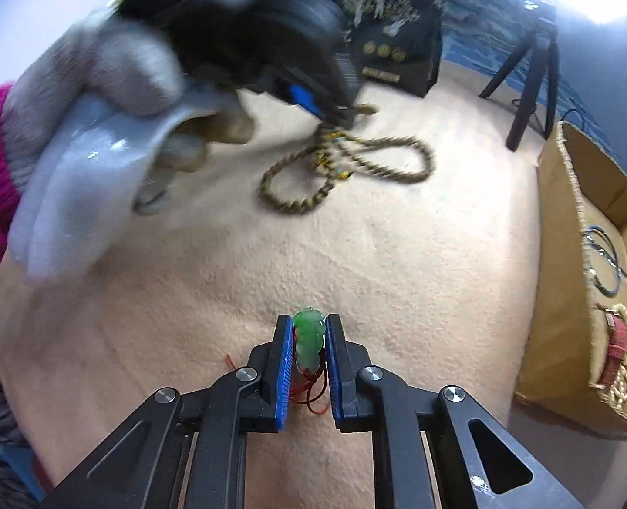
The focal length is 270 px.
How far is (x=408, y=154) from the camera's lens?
20.1cm

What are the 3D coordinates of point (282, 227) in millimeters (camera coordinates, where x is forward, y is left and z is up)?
(167, 19, 17)

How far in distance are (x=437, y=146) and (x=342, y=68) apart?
0.500ft

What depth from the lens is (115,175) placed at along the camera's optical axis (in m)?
0.073

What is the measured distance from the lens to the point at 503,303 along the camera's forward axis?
0.444 ft

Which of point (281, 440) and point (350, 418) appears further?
point (281, 440)

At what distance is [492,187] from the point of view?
0.184m

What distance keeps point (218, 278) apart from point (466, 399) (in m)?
0.139

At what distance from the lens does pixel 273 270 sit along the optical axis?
15.3 cm

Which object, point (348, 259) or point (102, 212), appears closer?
point (102, 212)

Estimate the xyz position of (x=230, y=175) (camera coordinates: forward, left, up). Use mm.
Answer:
(194, 64, 61)

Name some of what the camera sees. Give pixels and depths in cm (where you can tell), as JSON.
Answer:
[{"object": "red cord", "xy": [314, 395]}, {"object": "red-strap watch", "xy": [617, 347]}, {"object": "green jade pendant", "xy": [308, 334], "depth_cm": 11.6}, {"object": "open cardboard box", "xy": [584, 243]}]

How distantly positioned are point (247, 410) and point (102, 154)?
9.8cm

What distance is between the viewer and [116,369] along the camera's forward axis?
12.2 cm

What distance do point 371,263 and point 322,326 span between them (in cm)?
5.2

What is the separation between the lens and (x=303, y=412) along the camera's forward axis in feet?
0.375

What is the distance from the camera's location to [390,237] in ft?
0.528

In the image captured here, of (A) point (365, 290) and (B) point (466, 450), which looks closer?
(B) point (466, 450)
